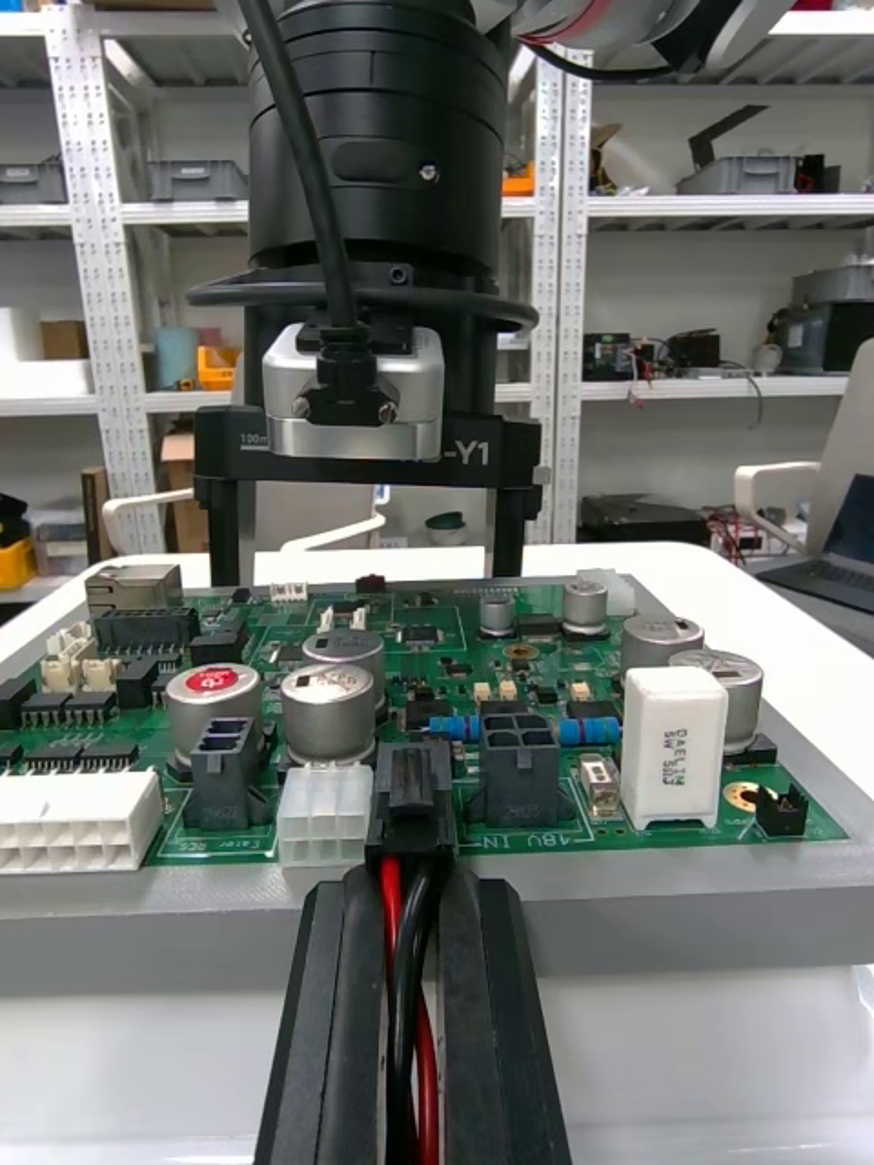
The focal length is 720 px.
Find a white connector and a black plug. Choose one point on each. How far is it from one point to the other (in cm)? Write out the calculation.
White connector: at (325, 818), depth ≈ 11.1 cm
Black plug: at (410, 803), depth ≈ 10.8 cm
Difference across the image ≈ 1.4 cm
Depth difference = 11.1 - 10.8 = 0.3 cm
Distance = √(difference across the image² + depth difference²) = √(1.4² + 0.3²) = 1.4 cm
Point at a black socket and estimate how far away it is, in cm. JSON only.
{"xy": [516, 754], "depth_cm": 11.9}
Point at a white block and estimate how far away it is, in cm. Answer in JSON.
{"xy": [672, 747], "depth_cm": 11.8}
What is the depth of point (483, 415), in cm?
23.2
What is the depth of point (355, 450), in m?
0.175
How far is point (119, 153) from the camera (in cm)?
213.2
